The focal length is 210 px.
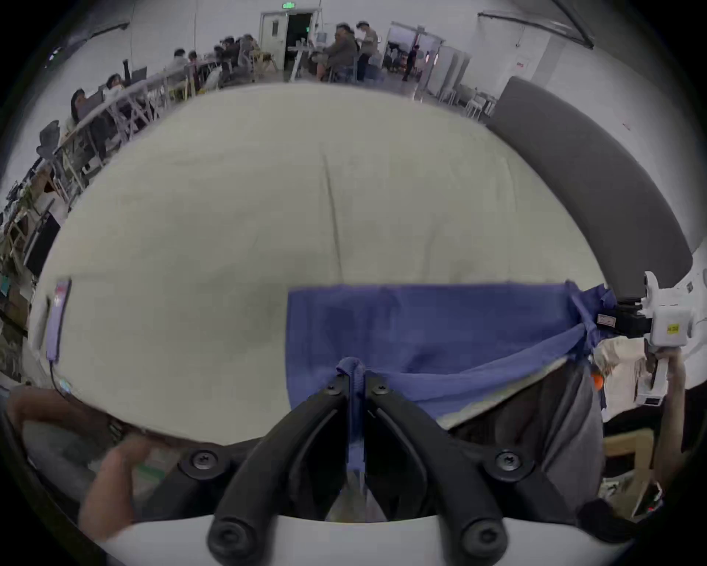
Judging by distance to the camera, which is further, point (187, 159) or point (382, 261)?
point (187, 159)

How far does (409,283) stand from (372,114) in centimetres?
66.8

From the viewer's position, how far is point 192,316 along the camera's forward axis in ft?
0.61

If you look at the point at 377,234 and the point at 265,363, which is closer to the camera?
the point at 265,363

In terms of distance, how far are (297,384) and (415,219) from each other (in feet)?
0.93

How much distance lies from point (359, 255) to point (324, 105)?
689 millimetres

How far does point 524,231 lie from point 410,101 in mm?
1022

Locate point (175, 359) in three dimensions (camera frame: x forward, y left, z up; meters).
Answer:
(0.161, 0.190, -0.081)

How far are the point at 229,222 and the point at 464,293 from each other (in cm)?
33.8

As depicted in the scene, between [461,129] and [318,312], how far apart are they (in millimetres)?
1087

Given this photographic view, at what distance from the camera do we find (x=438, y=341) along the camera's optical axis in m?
0.22

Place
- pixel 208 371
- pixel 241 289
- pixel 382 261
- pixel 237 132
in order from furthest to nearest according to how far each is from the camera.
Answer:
1. pixel 237 132
2. pixel 382 261
3. pixel 241 289
4. pixel 208 371

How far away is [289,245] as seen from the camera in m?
0.25

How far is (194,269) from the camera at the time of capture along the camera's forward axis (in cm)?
21.1

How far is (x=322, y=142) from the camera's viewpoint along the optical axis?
0.40 meters

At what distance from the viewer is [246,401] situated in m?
0.16

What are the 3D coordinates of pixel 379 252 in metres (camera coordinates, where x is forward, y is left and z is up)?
(0.269, -0.033, 0.040)

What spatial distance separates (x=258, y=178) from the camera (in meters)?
0.31

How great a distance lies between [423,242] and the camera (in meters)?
0.29

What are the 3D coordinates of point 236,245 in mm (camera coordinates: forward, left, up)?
(238, 148, 49)

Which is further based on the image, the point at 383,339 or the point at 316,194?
the point at 316,194

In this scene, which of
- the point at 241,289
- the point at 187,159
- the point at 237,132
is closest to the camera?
the point at 241,289

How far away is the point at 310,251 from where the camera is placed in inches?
9.90
